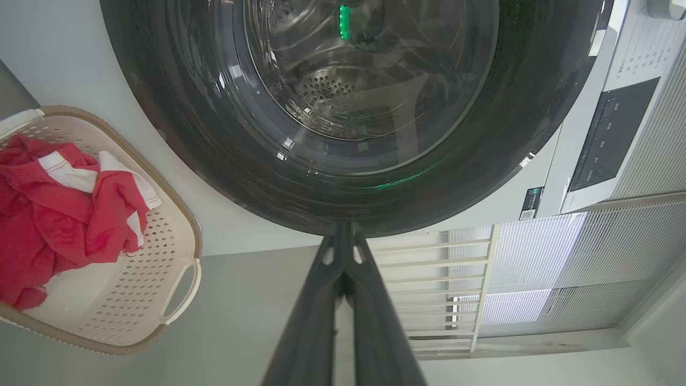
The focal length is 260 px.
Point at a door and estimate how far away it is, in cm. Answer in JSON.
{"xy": [343, 203], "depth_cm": 37.4}
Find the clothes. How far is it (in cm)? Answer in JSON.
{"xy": [48, 214], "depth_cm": 28.8}
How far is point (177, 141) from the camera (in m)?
0.325
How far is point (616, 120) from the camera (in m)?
0.311
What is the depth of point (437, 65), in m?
0.305
